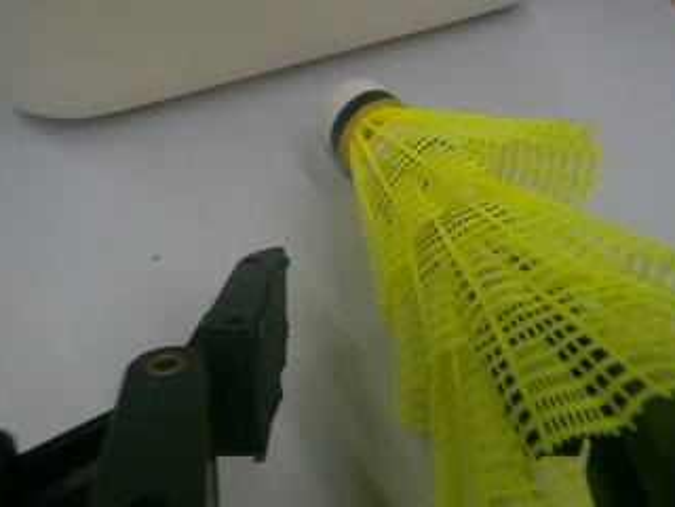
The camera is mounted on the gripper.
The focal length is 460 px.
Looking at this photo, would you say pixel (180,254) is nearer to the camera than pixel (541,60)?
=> Yes
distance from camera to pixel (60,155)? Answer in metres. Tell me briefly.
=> Looks like 0.148 metres.
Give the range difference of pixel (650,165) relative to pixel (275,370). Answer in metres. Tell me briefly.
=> The gap is 0.097 metres.
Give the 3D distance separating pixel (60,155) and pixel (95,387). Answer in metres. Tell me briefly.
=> About 0.080 metres.
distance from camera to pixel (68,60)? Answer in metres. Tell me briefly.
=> Pixel (68,60) sits about 0.131 metres away.
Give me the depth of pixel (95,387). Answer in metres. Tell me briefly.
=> 0.114 metres or so.
